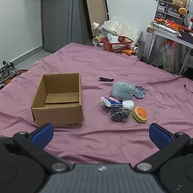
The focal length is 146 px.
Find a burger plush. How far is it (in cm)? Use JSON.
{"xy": [140, 114], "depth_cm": 50.5}
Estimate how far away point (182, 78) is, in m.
0.772
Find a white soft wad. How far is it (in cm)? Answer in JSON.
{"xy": [128, 104], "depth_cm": 53.0}
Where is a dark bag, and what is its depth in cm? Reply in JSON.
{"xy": [119, 114], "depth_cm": 48.9}
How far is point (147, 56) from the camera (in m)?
1.019
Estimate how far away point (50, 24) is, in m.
1.621
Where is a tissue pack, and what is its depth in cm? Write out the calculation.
Pixel: (111, 101)
Opposite edges: (100, 101), (121, 103)
Size in the image = √((121 - 100)² + (103 - 101)²) = 21 px
Real size ≈ 8.0 cm
Distance = focal length · real size / size in the image = 146 · 8.0 / 21 = 55.6 cm
